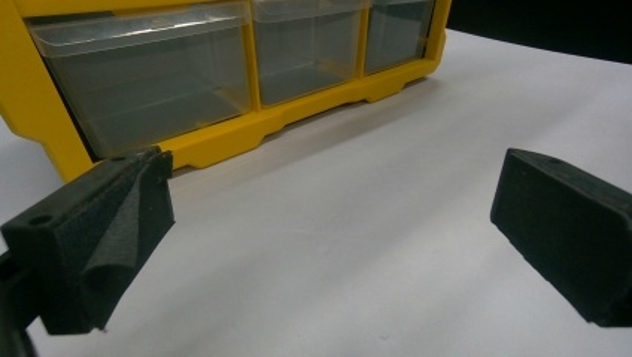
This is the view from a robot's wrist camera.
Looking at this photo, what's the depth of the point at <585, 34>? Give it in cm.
Maybe 62.1 centimeters.
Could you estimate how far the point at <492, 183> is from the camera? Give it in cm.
Estimated at 23.6 centimeters.
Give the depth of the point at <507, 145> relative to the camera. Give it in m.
Roughly 0.284 meters from the viewpoint.
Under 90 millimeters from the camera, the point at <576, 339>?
No.
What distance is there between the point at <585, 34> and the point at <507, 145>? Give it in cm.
I get 54.7 centimeters.
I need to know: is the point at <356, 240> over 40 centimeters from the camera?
No.
